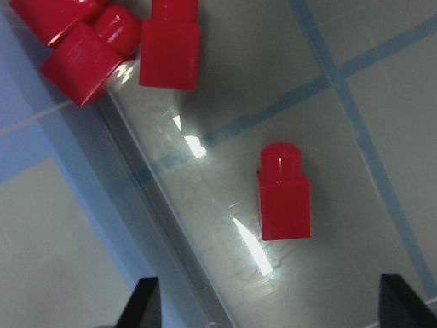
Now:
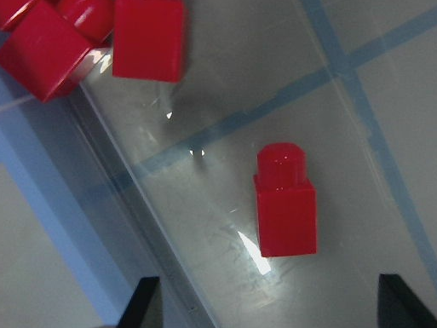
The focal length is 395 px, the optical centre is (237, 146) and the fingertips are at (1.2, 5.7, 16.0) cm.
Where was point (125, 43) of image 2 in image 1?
[150, 58]
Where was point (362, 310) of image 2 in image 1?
[353, 291]
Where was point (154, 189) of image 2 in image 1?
[170, 183]
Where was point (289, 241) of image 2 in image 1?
[287, 227]
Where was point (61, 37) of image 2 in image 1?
[96, 52]
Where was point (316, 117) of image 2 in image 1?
[311, 120]
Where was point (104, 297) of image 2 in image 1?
[129, 273]
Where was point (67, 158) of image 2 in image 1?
[98, 154]
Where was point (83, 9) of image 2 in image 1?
[114, 29]
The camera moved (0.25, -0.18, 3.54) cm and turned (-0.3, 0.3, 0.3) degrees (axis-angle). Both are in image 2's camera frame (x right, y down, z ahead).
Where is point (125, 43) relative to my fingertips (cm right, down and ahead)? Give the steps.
Match in image 1: (150, 58)
Lens distortion: small
Corrected for the turn = (150, 58) rotated by (0.3, -0.3, -0.3) degrees = (147, 56)
Shift in x = 147 - 125 = 22 px
Pixels from centre = 147 - 237 = -90 px
Depth = (focal length * move right - pixels from centre * move ahead) / shift = (395 * 0.25 - (-90) * 3.54) / 22 = (98.75 - (-318.6)) / 22 = 417.35 / 22 = 19.0 cm
Right of the camera = (x - centre x) * depth / focal length = (125 - 237) * 19.0 / 395 = -5.4 cm
Down from the camera = (y - centre y) * depth / focal length = (43 - 146) * 19.0 / 395 = -5.0 cm
Offset = (right, down, depth) - fingertips = (-5.4, -5.0, 19.0) - (1.2, 5.7, 16.0) = (-6.6, -10.7, 3.0) cm
Between the fingers? no
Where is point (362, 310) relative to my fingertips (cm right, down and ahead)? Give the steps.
Match in image 1: (353, 291)
Lens distortion: small
Corrected for the turn = (353, 291) rotated by (0.3, -0.3, -0.3) degrees = (351, 288)
Shift in y = 288 - 310 = -22 px
Pixels from centre = 288 - 146 = 142 px
Depth = (focal length * move down - pixels from centre * move ahead) / shift = (395 * (-0.18) - 142 * 3.54) / (-22) = (-71.1 - 502.68) / (-22) = -573.78 / (-22) = 26.1 cm
Right of the camera = (x - centre x) * depth / focal length = (362 - 237) * 26.1 / 395 = 8.3 cm
Down from the camera = (y - centre y) * depth / focal length = (310 - 146) * 26.1 / 395 = 10.8 cm
Offset = (right, down, depth) - fingertips = (8.3, 10.8, 26.1) - (1.2, 5.7, 16.0) = (7.1, 5.1, 10.1) cm
Between the fingers? no
